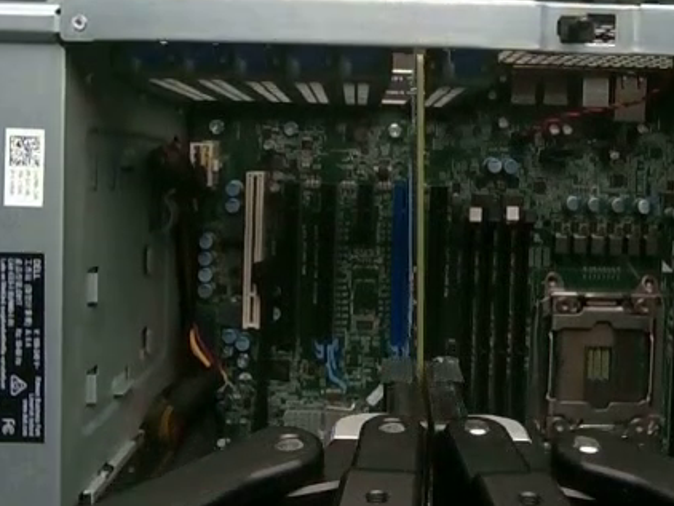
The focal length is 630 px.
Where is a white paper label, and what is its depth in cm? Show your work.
Position in the image: (24, 142)
Opposite edges: (23, 207), (25, 130)
Span in pixels = sqrt((25 - 23)^2 + (207 - 130)^2) = 77 px
Physical span ≈ 2.6 cm
Distance from the camera = focal length * physical span / span in pixels = 630 * 2.6 / 77 = 21.3 cm
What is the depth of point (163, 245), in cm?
32.2
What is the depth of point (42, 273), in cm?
20.9
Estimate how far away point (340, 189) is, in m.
0.36
